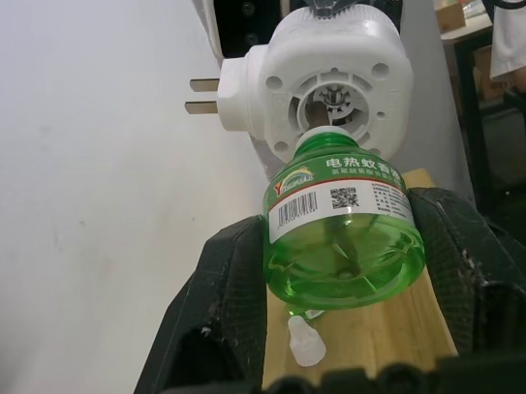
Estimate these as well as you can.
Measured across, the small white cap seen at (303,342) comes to 3 centimeters.
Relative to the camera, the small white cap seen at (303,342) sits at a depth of 33 centimeters.
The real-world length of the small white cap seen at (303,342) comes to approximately 5 centimeters.
